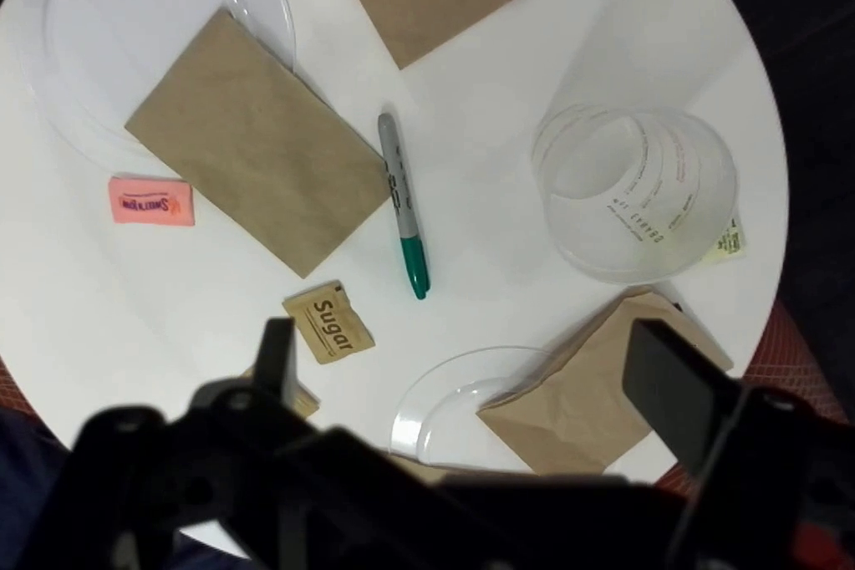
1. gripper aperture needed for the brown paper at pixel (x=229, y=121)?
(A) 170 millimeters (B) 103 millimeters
(B) 103 millimeters
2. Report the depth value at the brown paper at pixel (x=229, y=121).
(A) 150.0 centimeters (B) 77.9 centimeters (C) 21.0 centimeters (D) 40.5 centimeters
(D) 40.5 centimeters
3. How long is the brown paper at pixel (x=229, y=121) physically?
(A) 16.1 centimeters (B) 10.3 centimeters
(A) 16.1 centimeters
